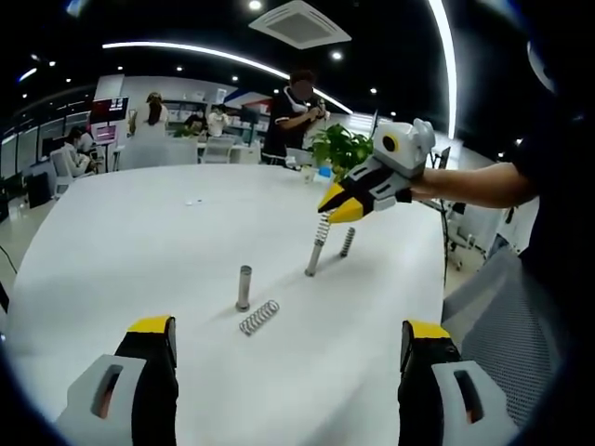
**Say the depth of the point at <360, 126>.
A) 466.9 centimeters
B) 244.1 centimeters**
A

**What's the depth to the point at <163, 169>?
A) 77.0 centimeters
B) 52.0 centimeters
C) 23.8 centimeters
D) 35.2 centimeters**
A

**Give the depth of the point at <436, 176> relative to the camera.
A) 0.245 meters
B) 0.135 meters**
A

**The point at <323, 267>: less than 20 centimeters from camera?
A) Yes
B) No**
B

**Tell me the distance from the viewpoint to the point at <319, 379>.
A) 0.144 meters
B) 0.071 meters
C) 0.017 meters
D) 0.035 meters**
A

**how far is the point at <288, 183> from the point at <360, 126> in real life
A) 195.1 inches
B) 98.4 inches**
A

